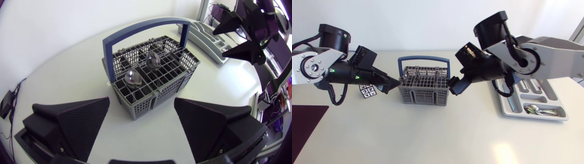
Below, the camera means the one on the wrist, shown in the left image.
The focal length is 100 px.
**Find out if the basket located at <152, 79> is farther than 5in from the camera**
Yes

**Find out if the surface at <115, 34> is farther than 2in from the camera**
Yes

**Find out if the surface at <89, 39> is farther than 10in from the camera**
Yes

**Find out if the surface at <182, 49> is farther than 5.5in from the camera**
Yes

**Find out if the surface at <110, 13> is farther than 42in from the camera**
No

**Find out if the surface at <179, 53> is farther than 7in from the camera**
Yes

